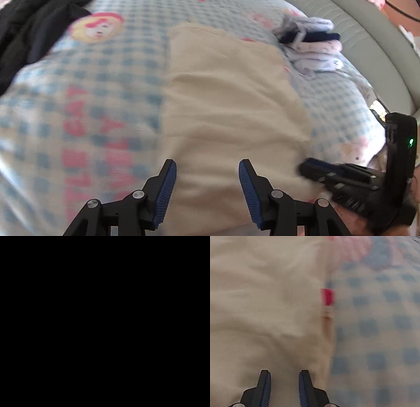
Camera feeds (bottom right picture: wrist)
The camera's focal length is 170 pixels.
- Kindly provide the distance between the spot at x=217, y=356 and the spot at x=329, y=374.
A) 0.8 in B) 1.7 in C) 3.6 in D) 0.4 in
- C
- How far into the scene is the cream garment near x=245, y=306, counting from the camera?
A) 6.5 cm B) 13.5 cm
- B
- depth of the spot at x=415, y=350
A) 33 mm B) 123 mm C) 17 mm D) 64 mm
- B
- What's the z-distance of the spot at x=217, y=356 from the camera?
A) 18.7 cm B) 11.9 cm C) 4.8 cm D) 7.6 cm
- B
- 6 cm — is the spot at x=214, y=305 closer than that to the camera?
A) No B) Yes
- A
